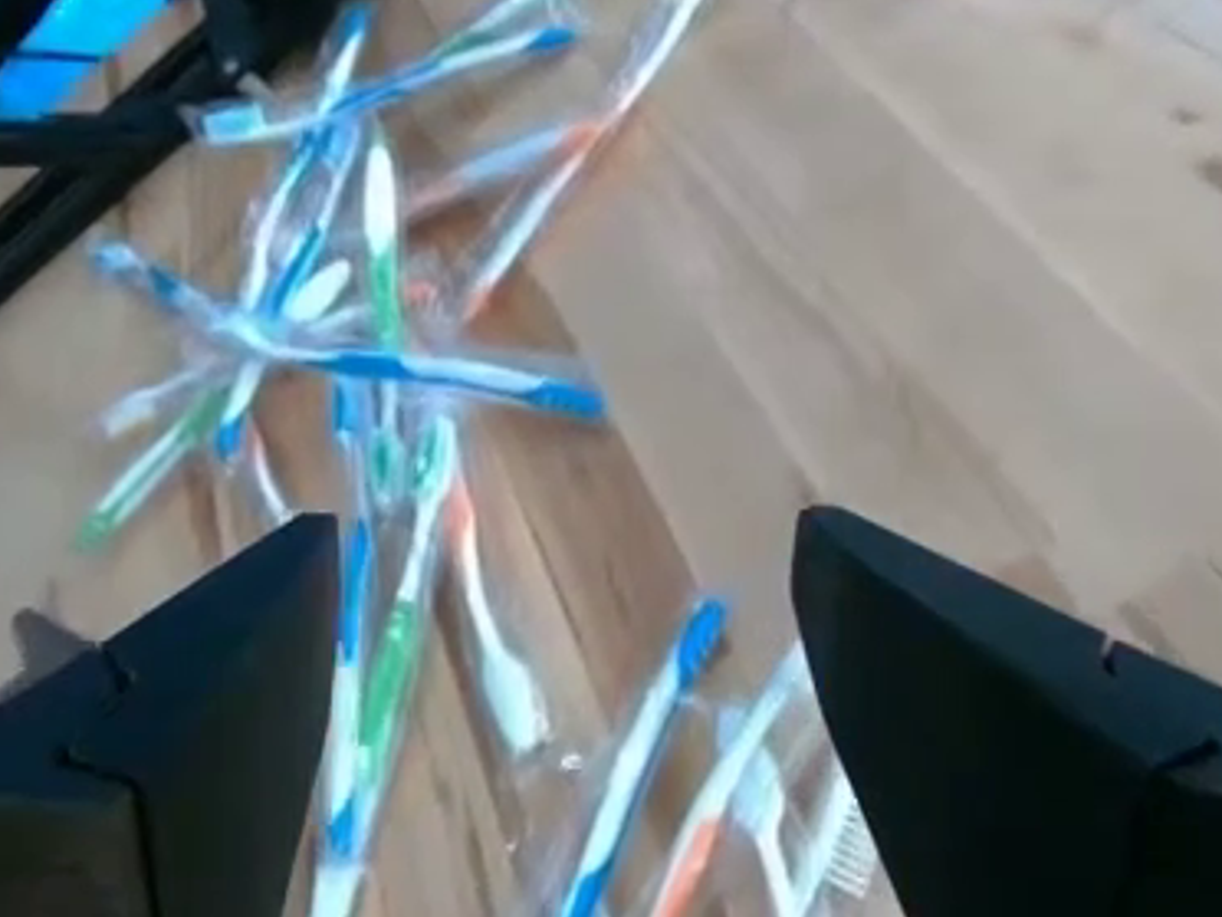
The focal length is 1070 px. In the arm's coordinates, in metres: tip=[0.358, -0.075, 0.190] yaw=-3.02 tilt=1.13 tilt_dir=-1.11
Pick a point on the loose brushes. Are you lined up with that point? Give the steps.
Loose brushes: pixel (366, 336)
Spot straight below the gripper: (1034, 884)
Gap right in the picture ≈ -0.185 m
Gap up in the picture ≈ 0.221 m
Picture right, in the arm's axes = (cos(yaw), sin(yaw)) = (cos(-3.02), sin(-3.02)) = (-0.993, -0.121)
Picture up, in the arm's axes = (-sin(yaw), cos(yaw)) = (0.121, -0.993)
Move = gap right × picture right + gap up × picture up = -0.185 × (-0.993, -0.121) + 0.221 × (0.121, -0.993) = (0.210, -0.197) m
New position = tip + move = (0.358, -0.075) + (0.210, -0.197) = (0.568, -0.272) m
Distance to move = √(0.210² + (-0.197)²) = 0.288 m
Lined up (within 0.02 m)? 0.288 ≥ 0.02, so no
